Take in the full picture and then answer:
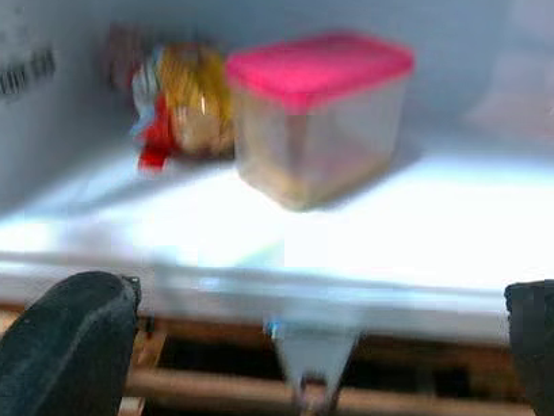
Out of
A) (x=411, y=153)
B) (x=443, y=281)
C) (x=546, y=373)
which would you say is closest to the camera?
(x=546, y=373)

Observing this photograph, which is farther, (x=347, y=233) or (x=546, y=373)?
(x=347, y=233)

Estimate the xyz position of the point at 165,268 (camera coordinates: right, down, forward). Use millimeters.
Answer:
(-53, 29, 261)

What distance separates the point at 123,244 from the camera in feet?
0.877

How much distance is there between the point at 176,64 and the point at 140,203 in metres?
0.084

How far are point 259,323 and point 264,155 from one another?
8.8 cm

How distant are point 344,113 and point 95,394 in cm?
22.8

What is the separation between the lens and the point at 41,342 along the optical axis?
2.71 inches

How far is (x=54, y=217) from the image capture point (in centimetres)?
28.4

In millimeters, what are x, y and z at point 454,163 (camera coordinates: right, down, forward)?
(112, -28, 343)

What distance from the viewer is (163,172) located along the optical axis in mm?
321

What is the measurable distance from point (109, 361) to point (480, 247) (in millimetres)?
225

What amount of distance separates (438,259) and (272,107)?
0.110 meters

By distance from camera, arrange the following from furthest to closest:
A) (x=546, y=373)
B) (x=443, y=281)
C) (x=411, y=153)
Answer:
(x=411, y=153) → (x=443, y=281) → (x=546, y=373)

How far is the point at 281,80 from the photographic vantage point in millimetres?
271

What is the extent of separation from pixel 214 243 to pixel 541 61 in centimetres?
25.2

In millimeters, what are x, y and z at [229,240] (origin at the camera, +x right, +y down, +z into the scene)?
(-23, 16, 272)

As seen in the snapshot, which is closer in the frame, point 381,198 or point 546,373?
point 546,373

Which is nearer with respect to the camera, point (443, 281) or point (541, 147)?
point (443, 281)

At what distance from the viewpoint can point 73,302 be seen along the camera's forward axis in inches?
3.09

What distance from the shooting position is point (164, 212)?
0.290m

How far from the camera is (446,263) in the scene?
0.259m

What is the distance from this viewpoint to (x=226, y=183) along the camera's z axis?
1.033 ft
